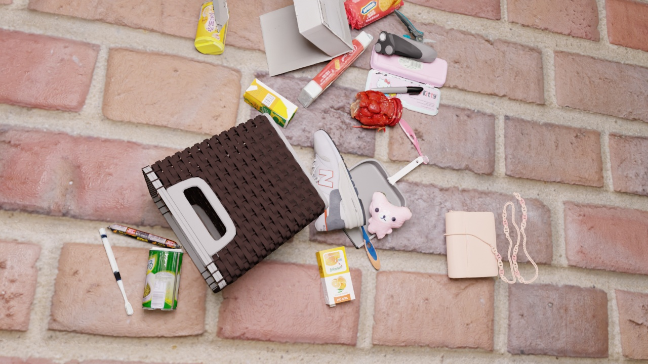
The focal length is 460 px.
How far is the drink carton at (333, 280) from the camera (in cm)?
102.4
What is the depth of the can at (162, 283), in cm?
93.2
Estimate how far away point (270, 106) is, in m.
1.046
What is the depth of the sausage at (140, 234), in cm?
96.3
